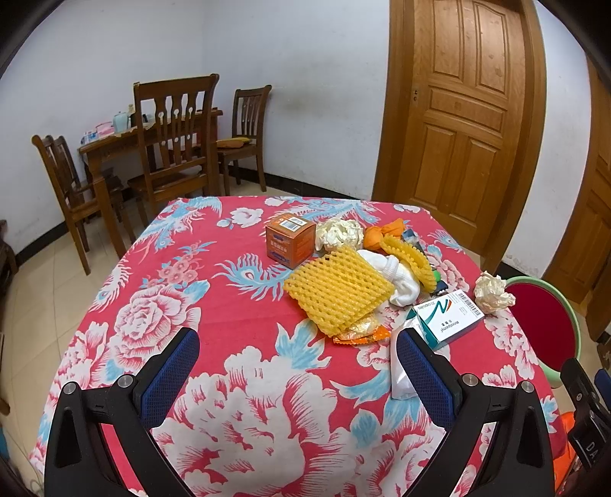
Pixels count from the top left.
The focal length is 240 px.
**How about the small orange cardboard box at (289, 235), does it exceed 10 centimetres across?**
No.

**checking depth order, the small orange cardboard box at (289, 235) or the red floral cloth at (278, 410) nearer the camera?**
The red floral cloth.

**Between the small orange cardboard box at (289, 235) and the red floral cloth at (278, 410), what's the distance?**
18 centimetres.

